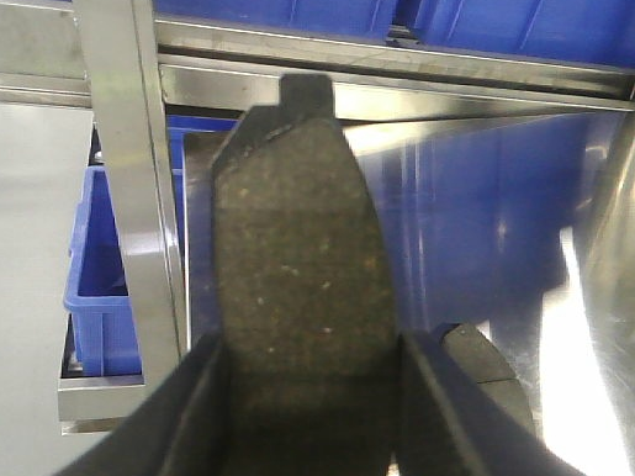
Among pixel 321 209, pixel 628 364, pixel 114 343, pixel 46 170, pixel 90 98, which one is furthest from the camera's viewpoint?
pixel 46 170

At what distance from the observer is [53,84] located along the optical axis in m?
0.612

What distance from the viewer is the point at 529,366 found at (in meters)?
0.394

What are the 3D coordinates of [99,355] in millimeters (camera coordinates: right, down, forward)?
(-325, 175, 910)

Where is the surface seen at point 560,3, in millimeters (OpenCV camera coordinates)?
(289, -280, 722)

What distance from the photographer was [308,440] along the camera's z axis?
0.371 feet

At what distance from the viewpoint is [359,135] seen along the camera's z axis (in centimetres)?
63.2

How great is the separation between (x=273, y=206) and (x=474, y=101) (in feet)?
2.009

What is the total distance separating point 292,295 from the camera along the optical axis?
109 mm

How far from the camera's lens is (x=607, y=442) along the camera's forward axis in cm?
35.6

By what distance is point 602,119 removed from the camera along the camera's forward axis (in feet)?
2.263

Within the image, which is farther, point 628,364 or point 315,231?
point 628,364

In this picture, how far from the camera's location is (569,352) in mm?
406

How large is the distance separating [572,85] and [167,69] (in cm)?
48.5

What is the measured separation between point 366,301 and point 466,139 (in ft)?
1.824

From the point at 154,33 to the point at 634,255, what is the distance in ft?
1.479

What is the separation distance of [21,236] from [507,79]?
4.995 ft

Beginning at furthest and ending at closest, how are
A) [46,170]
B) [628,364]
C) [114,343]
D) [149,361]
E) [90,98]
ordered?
[46,170] → [114,343] → [149,361] → [90,98] → [628,364]

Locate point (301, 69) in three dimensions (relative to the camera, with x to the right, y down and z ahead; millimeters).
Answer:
(-17, -177, 632)

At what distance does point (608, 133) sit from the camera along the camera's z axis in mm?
660

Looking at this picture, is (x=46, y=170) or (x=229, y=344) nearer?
(x=229, y=344)

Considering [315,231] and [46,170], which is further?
[46,170]

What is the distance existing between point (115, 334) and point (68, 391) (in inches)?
4.29
